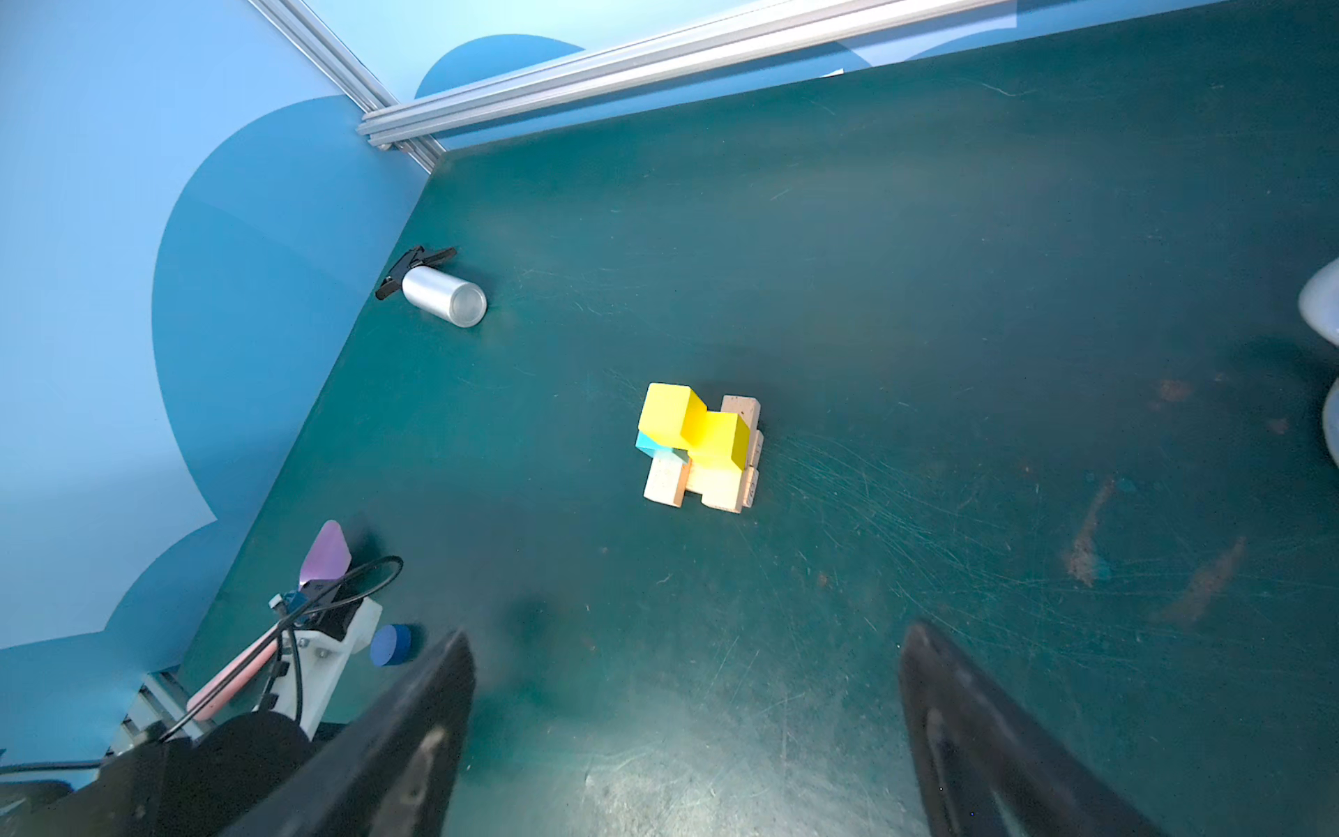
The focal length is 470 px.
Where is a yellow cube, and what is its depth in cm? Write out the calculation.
Position in the image: (671, 411)
Edges: (666, 446), (680, 385)
Span in the image = sqrt((680 - 666)**2 + (446 - 385)**2) = 63 px
Actual span ~ 3.7 cm
Distance from the camera = focal length * actual span / span in the image = 470 * 3.7 / 63 = 27.6 cm
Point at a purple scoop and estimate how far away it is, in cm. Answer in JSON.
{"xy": [328, 559], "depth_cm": 46.4}
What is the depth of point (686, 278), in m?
0.44
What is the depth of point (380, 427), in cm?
54.5
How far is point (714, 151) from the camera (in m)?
0.50
